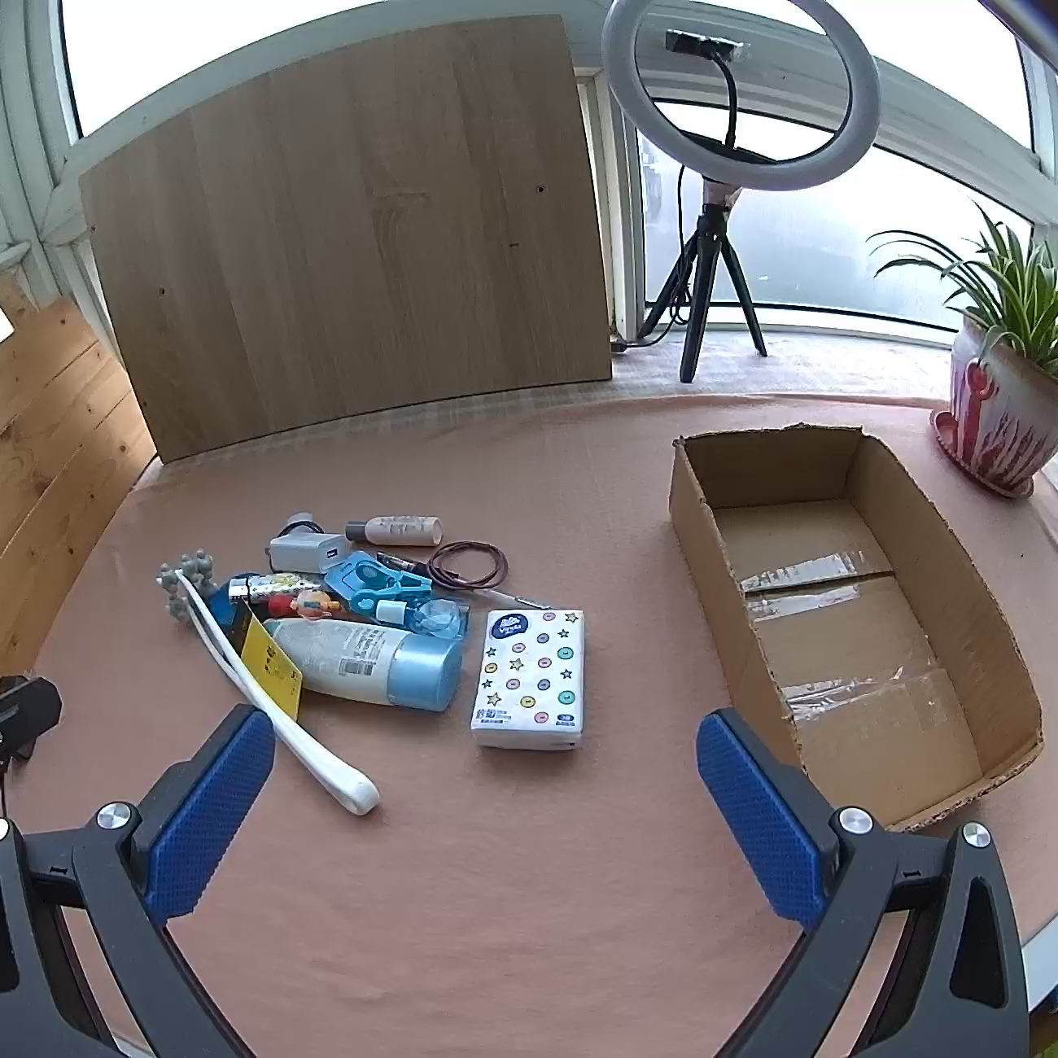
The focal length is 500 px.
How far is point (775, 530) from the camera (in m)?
0.311
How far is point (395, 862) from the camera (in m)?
0.216
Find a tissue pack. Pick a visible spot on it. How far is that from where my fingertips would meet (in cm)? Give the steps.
Where the fingertips would meet: pixel (487, 703), depth ≈ 12.9 cm
Tissue pack: pixel (531, 681), depth ≈ 24.5 cm
Forward = object depth − fingertip depth = 24.5 − 12.9 = 11.6 cm
Right of the fingertips ≈ 2.3 cm
Down from the fingertips ≈ 2.2 cm
Straight-line distance = √(forward² + right² + down²) = √(11.6² + 2.3² + 2.2²) = 12.0 cm
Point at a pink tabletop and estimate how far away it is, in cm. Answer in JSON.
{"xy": [482, 896], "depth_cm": 20.1}
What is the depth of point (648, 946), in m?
0.170
